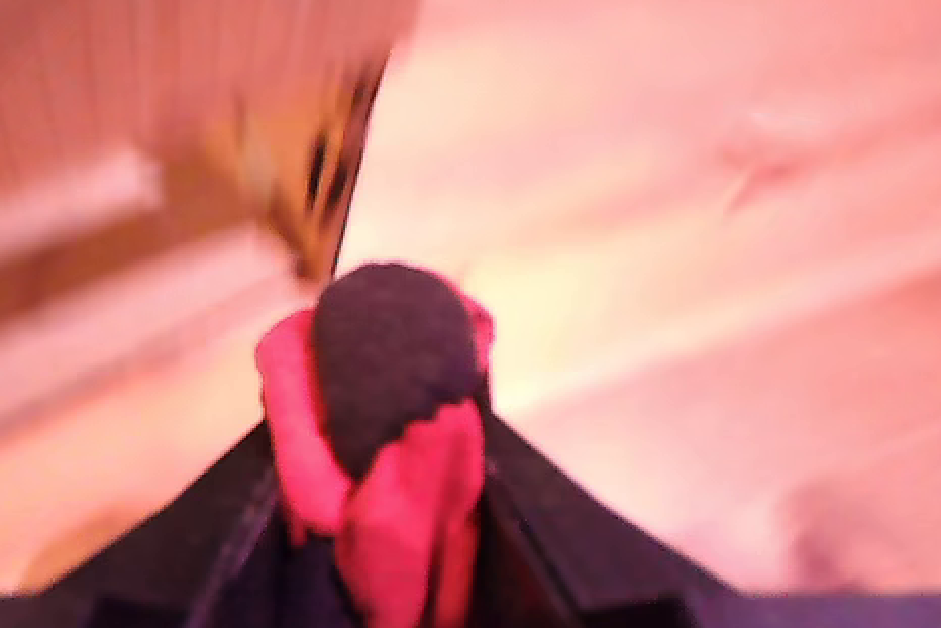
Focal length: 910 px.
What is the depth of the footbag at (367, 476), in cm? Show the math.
Physical size ~ 2.3 cm
Edges: (278, 473), (484, 482)
Apparent size = sqrt((484 - 278)**2 + (482 - 473)**2) = 206 px
Distance from the camera = focal length * physical size / apparent size = 910 * 2.3 / 206 = 10.2 cm
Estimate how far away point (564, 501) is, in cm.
9.3
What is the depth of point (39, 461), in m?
0.24
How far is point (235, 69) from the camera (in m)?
0.17
